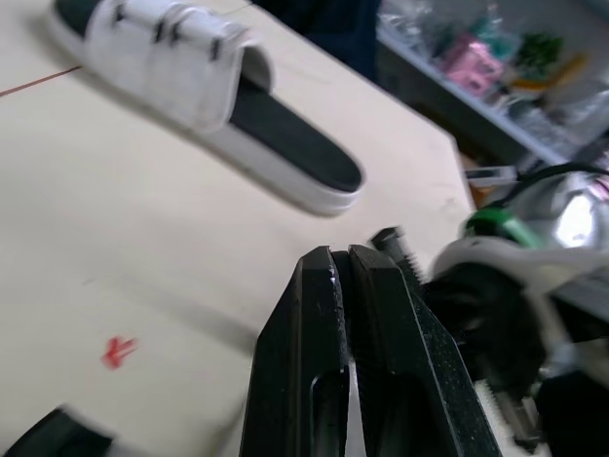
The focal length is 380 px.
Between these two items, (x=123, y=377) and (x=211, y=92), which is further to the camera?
(x=211, y=92)

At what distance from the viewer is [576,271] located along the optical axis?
0.135m

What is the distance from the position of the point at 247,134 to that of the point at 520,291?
19.6 centimetres

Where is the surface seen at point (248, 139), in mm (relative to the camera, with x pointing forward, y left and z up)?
(271, 39, 63)

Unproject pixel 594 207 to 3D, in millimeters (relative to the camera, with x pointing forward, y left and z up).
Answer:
(195, -150, 11)

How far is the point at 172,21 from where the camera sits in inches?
9.58

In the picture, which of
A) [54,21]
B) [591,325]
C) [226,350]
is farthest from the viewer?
[54,21]

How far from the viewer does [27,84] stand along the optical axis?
0.792 ft

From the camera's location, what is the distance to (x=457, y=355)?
0.211 ft

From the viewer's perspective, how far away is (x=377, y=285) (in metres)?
0.072

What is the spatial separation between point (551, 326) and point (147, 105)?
27.4 centimetres

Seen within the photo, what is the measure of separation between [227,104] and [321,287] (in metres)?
0.217

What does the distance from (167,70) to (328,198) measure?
0.140m

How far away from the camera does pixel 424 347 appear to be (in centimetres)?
6.2

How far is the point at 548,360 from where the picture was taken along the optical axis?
15.1cm

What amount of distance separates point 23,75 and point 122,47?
66 millimetres

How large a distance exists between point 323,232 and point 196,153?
109 millimetres

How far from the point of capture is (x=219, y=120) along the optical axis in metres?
0.265

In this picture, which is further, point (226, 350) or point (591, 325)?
point (226, 350)

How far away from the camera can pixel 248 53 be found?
0.284 meters

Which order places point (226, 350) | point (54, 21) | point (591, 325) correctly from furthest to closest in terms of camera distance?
point (54, 21), point (226, 350), point (591, 325)

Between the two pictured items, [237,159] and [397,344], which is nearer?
[397,344]

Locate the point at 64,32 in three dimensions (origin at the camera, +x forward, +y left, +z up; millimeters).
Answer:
(251, 159, 130)
